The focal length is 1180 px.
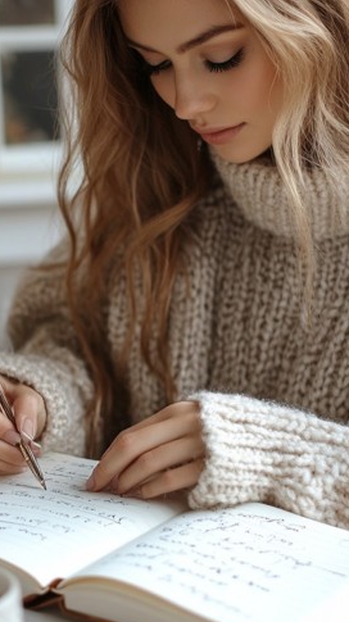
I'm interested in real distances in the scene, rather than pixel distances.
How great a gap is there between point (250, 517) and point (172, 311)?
18.1 inches

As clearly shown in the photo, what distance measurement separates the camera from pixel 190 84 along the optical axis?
3.89ft

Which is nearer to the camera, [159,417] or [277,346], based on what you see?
[159,417]

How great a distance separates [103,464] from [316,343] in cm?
36

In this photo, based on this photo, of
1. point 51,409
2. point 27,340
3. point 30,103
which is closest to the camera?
point 51,409

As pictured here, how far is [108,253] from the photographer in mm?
1407

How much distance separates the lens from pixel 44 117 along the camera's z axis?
290 centimetres

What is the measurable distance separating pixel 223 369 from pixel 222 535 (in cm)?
46

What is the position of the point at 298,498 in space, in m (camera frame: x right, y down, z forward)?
(0.10, 0.16, 1.00)

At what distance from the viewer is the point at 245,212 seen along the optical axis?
1.33 metres

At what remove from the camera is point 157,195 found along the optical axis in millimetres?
1409

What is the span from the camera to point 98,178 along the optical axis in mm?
1403

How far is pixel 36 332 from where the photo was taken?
146cm

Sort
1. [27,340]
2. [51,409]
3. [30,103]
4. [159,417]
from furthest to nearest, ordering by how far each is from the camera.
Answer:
[30,103]
[27,340]
[51,409]
[159,417]

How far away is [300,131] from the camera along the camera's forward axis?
1212 millimetres

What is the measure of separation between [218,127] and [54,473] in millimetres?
396

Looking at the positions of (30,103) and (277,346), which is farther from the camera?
(30,103)

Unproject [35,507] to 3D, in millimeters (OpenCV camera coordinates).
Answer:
(-116, 164, 981)

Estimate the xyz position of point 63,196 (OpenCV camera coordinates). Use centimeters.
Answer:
(-13, -14, 142)

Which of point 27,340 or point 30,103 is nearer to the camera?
point 27,340

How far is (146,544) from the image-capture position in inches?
35.1

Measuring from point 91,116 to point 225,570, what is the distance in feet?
2.26

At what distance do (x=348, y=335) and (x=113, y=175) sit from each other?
0.35 metres
